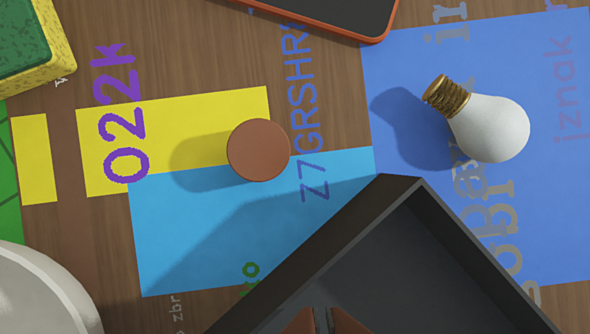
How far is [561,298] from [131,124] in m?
0.256

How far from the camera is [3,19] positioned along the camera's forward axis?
0.177 m

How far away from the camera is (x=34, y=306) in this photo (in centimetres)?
20.3

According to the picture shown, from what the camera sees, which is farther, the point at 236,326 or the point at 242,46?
the point at 242,46

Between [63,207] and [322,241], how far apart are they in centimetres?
14.2

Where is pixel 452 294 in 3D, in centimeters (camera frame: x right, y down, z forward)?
(8.6, 7.0, 20.7)

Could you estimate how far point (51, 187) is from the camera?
206 millimetres

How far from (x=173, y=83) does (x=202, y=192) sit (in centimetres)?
6.2

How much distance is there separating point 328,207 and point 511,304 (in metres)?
0.096

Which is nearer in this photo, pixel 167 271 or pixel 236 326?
pixel 236 326

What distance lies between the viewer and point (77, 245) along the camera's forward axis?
20.7 cm

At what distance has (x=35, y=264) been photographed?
0.522 feet

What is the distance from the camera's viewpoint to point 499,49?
21.0cm

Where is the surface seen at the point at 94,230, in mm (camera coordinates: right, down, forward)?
(-109, 35, 207)

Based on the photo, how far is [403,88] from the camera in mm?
209

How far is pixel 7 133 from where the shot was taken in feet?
0.676
